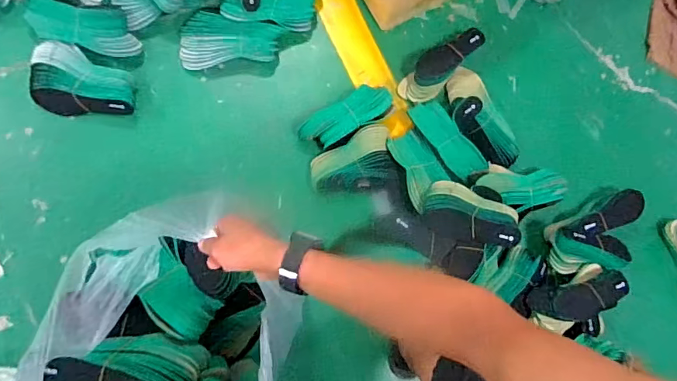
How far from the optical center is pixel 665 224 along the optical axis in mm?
1362

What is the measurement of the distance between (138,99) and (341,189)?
0.65 metres

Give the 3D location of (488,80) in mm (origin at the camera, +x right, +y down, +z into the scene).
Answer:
(579, -423, 1646)

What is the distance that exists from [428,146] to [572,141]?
60.3 cm

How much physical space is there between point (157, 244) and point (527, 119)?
136.3cm

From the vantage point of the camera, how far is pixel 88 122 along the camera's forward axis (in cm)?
133.7

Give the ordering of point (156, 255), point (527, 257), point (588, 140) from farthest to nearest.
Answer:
1. point (588, 140)
2. point (527, 257)
3. point (156, 255)

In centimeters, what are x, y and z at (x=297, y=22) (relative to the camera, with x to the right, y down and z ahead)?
(-12.6, -53.2, 140.7)

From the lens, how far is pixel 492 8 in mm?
1580

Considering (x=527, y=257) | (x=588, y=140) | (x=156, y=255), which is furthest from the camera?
(x=588, y=140)

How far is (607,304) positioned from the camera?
3.842 feet

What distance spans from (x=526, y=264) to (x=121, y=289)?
3.345 ft

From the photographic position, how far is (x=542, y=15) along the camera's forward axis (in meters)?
1.54

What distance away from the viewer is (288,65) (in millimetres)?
1389

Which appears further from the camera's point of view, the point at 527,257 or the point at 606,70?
the point at 606,70

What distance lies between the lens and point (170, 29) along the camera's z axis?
1360 mm

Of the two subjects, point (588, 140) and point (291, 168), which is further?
point (588, 140)

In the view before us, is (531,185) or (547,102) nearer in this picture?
(531,185)

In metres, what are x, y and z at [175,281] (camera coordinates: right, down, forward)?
(-0.295, 0.165, 0.848)

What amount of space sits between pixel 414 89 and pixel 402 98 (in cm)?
4.7

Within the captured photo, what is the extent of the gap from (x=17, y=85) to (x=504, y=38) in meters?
1.59

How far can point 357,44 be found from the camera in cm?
145.4

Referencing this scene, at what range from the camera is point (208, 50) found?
1.37 metres
